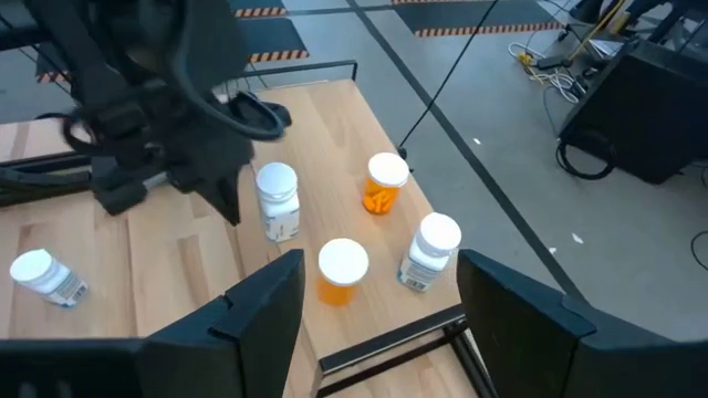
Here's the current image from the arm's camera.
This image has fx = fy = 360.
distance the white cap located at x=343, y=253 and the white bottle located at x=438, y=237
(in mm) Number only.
88
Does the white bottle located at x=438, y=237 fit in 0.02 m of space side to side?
no
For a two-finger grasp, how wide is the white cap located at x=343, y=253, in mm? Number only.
43
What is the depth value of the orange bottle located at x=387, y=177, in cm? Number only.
38.7
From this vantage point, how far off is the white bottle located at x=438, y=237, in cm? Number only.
32.9
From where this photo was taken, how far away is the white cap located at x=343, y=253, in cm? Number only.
32.5
